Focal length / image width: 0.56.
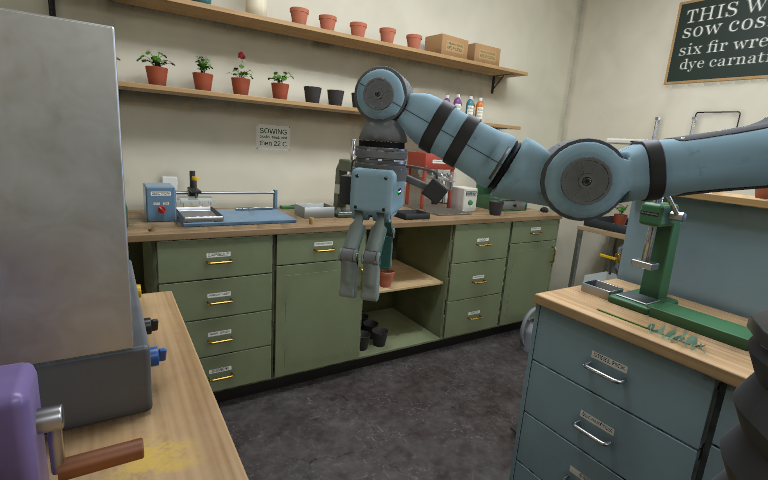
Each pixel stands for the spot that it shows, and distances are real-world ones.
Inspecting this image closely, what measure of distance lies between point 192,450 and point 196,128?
2.037 m

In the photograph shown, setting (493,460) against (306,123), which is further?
(306,123)

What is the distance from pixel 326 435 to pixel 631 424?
129.0 centimetres

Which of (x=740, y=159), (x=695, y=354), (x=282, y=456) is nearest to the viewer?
(x=740, y=159)

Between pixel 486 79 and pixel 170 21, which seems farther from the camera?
pixel 486 79

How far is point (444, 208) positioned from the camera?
9.645ft

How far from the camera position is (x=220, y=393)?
7.012 feet

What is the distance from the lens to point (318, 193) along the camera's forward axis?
2736mm

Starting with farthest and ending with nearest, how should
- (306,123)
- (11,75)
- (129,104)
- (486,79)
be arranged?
(486,79)
(306,123)
(129,104)
(11,75)

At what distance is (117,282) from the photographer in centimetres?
60.0

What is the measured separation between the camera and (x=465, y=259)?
2725 mm

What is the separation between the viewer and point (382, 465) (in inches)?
71.13

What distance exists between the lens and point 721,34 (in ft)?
9.190

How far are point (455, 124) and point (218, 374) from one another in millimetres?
1923

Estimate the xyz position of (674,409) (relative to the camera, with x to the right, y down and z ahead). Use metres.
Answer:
(0.692, 0.404, 1.041)

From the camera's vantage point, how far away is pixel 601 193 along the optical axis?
0.448 meters

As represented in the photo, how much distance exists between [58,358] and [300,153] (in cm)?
214.3

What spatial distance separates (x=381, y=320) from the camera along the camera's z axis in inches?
118.05

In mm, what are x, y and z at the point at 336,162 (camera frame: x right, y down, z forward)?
(-299, -488, 2754)

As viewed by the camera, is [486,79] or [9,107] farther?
[486,79]

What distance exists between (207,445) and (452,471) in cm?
147.0

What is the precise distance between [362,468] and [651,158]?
172.2 cm

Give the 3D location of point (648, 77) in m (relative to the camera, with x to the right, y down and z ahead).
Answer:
(1.938, -1.191, 3.202)
